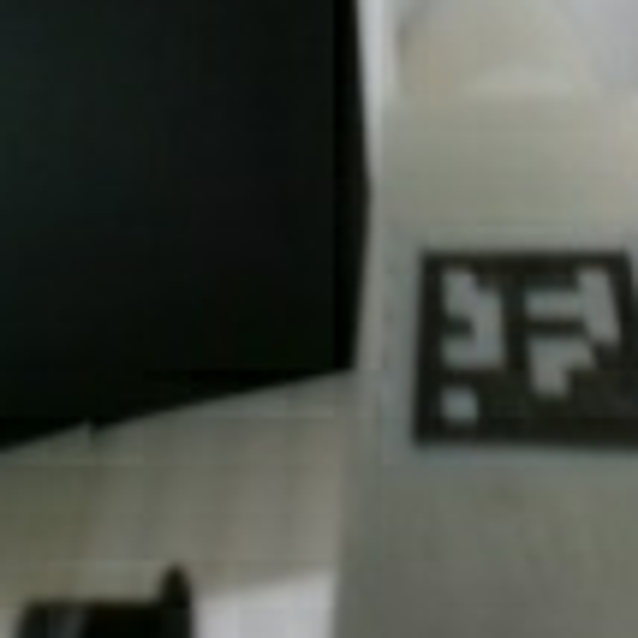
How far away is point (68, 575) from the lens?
130 millimetres

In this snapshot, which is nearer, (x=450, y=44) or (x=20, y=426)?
(x=450, y=44)

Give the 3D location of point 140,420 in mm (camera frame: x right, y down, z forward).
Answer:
(-28, 9, 154)

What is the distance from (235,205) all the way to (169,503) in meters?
0.027

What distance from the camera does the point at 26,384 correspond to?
6.08 inches

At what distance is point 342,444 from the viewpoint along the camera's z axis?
5.59 inches

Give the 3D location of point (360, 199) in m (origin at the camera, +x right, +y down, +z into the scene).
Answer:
(0.006, -0.010, 0.143)

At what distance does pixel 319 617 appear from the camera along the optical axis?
13.0 centimetres

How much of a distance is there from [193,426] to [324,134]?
3.4 centimetres

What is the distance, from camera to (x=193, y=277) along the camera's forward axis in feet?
0.486

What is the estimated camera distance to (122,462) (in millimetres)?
150

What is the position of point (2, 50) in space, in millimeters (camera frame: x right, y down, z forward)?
(-46, -22, 140)

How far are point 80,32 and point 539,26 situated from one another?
66mm

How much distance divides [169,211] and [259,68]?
0.063ft

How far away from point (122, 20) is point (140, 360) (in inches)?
1.24

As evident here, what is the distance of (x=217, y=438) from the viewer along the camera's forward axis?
0.148 metres

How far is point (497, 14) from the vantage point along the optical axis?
0.411 feet

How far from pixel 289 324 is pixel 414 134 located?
0.056 meters

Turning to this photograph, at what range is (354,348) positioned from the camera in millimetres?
150

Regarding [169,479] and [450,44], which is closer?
[450,44]
